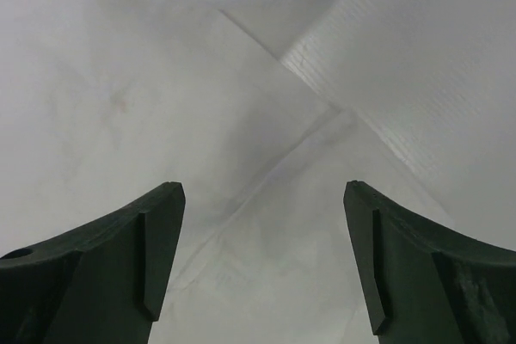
The sideways correction needed to align the end effector with the white cloth seen at 284,273 is 1.0 cm to the right.
